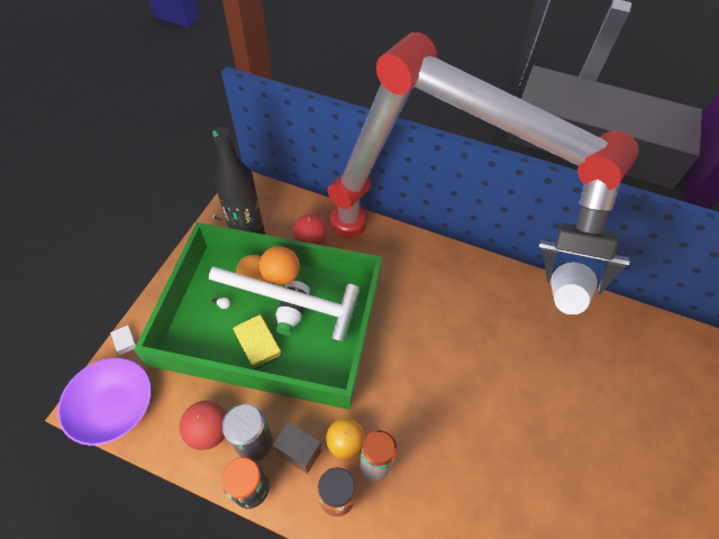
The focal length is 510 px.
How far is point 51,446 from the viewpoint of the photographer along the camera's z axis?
1585 mm

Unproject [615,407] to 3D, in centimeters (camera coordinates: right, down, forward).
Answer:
(48.2, 25.9, 95.6)

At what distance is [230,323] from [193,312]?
82mm

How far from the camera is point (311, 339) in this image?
101.1 centimetres

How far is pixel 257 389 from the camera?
37.43 inches

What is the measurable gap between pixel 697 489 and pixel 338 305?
70.6 centimetres

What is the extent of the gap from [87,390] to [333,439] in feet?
1.529

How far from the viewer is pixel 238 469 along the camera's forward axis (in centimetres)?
77.9

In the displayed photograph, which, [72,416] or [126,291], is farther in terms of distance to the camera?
[126,291]

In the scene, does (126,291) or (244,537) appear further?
(126,291)

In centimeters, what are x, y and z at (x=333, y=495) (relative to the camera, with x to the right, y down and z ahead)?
(-4.0, 34.2, 76.7)

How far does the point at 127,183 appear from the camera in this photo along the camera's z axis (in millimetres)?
2181

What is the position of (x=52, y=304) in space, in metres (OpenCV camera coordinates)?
(-1.123, 0.129, 1.854)

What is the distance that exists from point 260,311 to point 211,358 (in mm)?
133

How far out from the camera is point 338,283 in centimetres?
108.4

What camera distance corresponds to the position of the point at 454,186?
108.2 cm

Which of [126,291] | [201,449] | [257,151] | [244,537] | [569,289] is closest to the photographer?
[569,289]

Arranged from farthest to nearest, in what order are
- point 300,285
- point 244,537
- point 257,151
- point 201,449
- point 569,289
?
point 244,537, point 257,151, point 300,285, point 201,449, point 569,289

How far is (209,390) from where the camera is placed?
953 mm

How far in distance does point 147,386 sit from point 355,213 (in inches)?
21.20

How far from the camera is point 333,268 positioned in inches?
43.13

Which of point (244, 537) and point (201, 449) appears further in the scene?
point (244, 537)

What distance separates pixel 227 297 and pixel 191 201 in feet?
3.969
